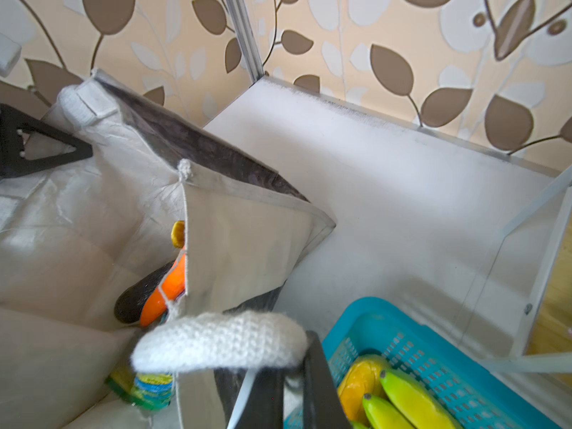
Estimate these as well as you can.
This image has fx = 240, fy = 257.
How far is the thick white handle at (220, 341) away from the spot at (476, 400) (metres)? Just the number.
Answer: 0.262
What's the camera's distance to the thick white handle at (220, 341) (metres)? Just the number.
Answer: 0.073
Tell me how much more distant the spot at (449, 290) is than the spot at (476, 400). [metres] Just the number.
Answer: 0.119
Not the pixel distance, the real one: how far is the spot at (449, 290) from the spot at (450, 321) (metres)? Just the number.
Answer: 0.040
